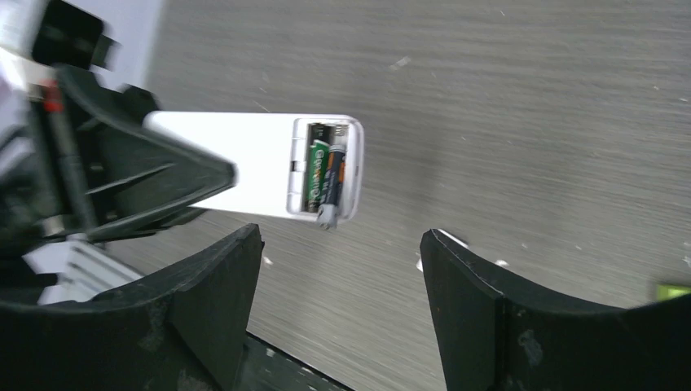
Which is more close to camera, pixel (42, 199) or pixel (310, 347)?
pixel (42, 199)
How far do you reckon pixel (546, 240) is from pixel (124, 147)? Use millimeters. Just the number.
347
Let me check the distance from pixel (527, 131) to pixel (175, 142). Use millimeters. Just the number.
311
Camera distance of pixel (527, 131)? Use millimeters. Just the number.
342
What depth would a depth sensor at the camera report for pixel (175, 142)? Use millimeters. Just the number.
188
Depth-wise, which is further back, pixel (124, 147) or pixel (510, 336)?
pixel (124, 147)
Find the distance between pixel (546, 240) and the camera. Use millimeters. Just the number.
331
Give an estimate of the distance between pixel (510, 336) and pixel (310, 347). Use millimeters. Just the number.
396
